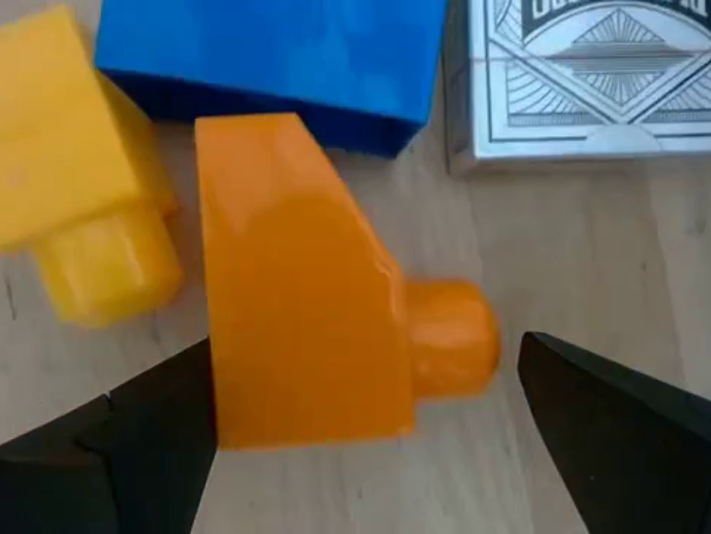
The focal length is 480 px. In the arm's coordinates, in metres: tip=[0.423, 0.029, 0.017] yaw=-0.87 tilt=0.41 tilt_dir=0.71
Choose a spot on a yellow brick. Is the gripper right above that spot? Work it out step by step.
Yellow brick: pixel (46, 155)
Spot straight below the gripper: (374, 351)
Offset right in the picture ≈ -0.064 m
Offset up in the picture ≈ 0.038 m
Picture right, in the arm's axes = (cos(yaw), sin(yaw)) = (cos(-0.87), sin(-0.87)) = (0.645, -0.764)
Picture up, in the arm's axes = (-sin(yaw), cos(yaw)) = (0.764, 0.645)
Move = offset right * picture right + offset up * picture up = -0.064 * (0.645, -0.764) + 0.038 * (0.764, 0.645) = (-0.012, 0.073) m
Target = tip + move = (0.423, 0.029) + (-0.012, 0.073) = (0.411, 0.102) m
Length of the move = sqrt((-0.012)^2 + 0.073^2) = 0.074 m
Lined up (within 0.02 m)? 0.074 >= 0.02, so no
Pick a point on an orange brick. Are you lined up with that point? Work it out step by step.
Orange brick: pixel (298, 282)
Spot straight below the gripper: (374, 351)
Offset right in the picture ≈ -0.016 m
Offset up in the picture ≈ 0.015 m
Picture right, in the arm's axes = (cos(yaw), sin(yaw)) = (cos(-0.87), sin(-0.87)) = (0.645, -0.764)
Picture up, in the arm's axes = (-sin(yaw), cos(yaw)) = (0.764, 0.645)
Move = offset right * picture right + offset up * picture up = -0.016 * (0.645, -0.764) + 0.015 * (0.764, 0.645) = (0.001, 0.022) m
Target = tip + move = (0.423, 0.029) + (0.001, 0.022) = (0.424, 0.051) m
Length of the move = sqrt(0.001^2 + 0.022^2) = 0.022 m
Lined up (within 0.02 m)? 0.022 >= 0.02, so no
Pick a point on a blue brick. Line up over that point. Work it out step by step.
Blue brick: pixel (274, 61)
Spot straight below the gripper: (374, 351)
Offset right in the picture ≈ -0.021 m
Offset up in the picture ≈ 0.056 m
Picture right, in the arm's axes = (cos(yaw), sin(yaw)) = (cos(-0.87), sin(-0.87)) = (0.645, -0.764)
Picture up, in the arm's axes = (-sin(yaw), cos(yaw)) = (0.764, 0.645)
Move = offset right * picture right + offset up * picture up = -0.021 * (0.645, -0.764) + 0.056 * (0.764, 0.645) = (0.029, 0.052) m
Target = tip + move = (0.423, 0.029) + (0.029, 0.052) = (0.452, 0.081) m
Length of the move = sqrt(0.029^2 + 0.052^2) = 0.060 m
Lined up to begin with (within 0.02 m)? 0.060 >= 0.02, so no
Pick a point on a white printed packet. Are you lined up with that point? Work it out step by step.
White printed packet: pixel (608, 74)
Spot straight below the gripper: (374, 351)
Offset right in the picture ≈ 0.050 m
Offset up in the picture ≈ 0.061 m
Picture right, in the arm's axes = (cos(yaw), sin(yaw)) = (cos(-0.87), sin(-0.87)) = (0.645, -0.764)
Picture up, in the arm's axes = (-sin(yaw), cos(yaw)) = (0.764, 0.645)
Move = offset right * picture right + offset up * picture up = 0.050 * (0.645, -0.764) + 0.061 * (0.764, 0.645) = (0.079, 0.001) m
Target = tip + move = (0.423, 0.029) + (0.079, 0.001) = (0.502, 0.030) m
Length of the move = sqrt(0.079^2 + 0.001^2) = 0.079 m
Lined up (within 0.02 m)? 0.079 >= 0.02, so no
